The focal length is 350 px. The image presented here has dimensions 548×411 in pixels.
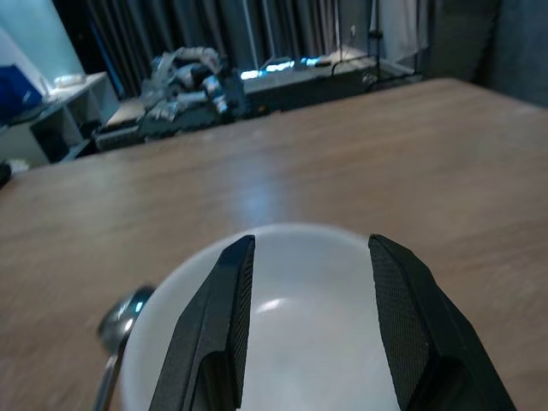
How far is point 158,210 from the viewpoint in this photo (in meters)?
0.40

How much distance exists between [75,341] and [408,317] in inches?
10.13

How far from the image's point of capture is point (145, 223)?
1.254 feet

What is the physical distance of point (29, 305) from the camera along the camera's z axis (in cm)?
29.5

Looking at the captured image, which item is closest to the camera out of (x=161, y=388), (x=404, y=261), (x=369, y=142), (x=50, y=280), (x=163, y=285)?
(x=161, y=388)

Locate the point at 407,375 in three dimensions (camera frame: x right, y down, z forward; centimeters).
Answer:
(2.9, 3.8, 7.6)

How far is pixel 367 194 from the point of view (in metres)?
0.35

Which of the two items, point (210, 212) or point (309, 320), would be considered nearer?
point (309, 320)

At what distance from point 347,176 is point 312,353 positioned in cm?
22.9

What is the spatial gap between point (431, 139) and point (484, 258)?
0.729ft

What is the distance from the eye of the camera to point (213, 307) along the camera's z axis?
75mm

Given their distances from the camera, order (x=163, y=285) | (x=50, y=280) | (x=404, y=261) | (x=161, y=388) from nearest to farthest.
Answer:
(x=161, y=388)
(x=404, y=261)
(x=163, y=285)
(x=50, y=280)

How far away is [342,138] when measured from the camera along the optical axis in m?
0.48

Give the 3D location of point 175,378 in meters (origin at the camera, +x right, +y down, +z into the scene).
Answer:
(-0.018, 0.032, 0.063)

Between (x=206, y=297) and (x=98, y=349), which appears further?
(x=98, y=349)

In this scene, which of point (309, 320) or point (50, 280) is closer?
point (309, 320)

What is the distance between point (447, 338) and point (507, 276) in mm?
204

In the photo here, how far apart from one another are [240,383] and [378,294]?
0.05m

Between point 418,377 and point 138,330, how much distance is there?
15.8 cm

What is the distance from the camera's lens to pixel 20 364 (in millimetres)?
243

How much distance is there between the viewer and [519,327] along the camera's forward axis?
7.83 inches

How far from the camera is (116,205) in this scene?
1.414ft

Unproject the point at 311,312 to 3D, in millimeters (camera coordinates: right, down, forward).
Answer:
(23, 70, 218)
